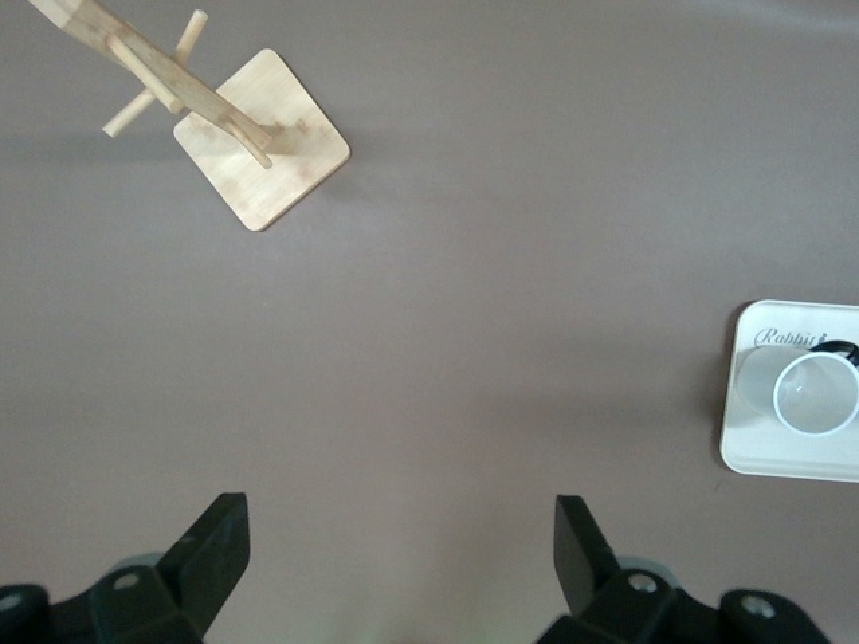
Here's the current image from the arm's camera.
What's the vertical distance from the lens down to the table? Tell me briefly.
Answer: The camera is at 65.1cm.
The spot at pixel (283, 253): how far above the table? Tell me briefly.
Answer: Its height is 0.0cm.
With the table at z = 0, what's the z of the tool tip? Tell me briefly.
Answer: The tips are 49.5cm up.
